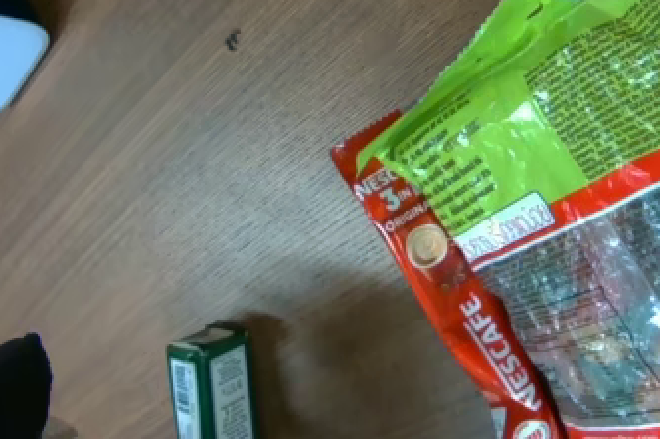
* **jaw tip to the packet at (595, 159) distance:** 121 millimetres
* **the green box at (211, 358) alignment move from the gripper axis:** 69 millimetres left and 149 millimetres down
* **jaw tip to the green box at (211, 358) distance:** 228 millimetres
